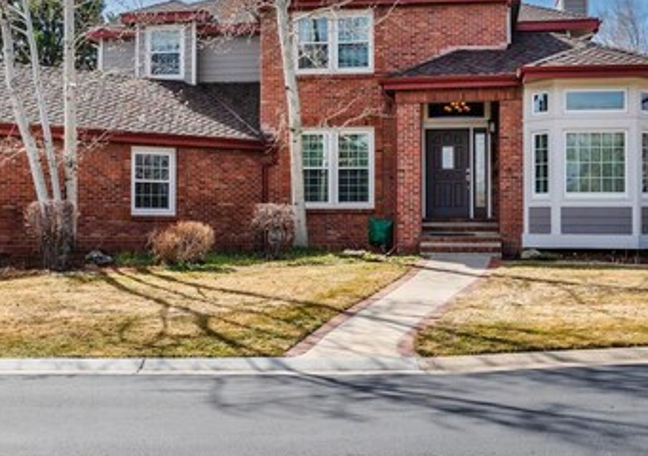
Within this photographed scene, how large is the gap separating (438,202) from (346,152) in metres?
2.61

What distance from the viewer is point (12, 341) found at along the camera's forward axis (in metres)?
10.8

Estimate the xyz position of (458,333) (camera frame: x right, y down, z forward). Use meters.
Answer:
(1.65, 1.29, 11.44)

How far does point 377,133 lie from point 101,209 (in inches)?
275

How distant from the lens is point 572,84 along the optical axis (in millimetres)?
19490

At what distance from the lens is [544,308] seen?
13.2 meters

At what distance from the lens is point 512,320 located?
12.3 m

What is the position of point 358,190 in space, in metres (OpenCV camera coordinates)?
(0.83, -0.92, 22.30)

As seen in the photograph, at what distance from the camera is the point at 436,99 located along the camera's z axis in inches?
814

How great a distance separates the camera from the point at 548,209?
19.8 meters

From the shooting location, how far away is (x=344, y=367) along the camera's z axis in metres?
9.90

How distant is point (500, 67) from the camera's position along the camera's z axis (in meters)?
21.1

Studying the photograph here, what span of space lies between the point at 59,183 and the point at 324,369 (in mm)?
11498

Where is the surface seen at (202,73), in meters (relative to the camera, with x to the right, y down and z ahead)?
(-3.49, -4.45, 25.40)

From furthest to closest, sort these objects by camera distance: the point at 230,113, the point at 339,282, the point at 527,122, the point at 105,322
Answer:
1. the point at 230,113
2. the point at 527,122
3. the point at 339,282
4. the point at 105,322

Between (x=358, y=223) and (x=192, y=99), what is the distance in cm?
569

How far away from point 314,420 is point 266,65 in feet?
55.2

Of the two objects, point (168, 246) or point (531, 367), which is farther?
point (168, 246)

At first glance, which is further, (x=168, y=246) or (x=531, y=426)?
(x=168, y=246)

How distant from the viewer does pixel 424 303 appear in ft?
45.5

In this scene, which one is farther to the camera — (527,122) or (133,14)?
(133,14)

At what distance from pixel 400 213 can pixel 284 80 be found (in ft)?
15.8

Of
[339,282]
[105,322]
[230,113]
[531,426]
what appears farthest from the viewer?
[230,113]
